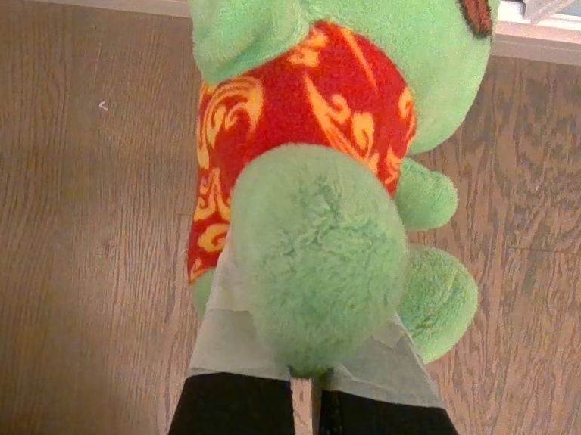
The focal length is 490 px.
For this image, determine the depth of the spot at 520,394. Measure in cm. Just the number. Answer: 62.5
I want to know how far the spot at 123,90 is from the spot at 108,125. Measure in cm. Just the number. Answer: 4.3
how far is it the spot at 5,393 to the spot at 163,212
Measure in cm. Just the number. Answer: 28.4
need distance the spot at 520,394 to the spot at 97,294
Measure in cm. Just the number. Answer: 53.2
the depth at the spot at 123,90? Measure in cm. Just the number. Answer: 54.8
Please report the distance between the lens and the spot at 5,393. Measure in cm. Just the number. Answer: 53.4
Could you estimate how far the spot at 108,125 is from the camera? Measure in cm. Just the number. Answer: 54.7
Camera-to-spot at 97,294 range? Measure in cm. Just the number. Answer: 54.7
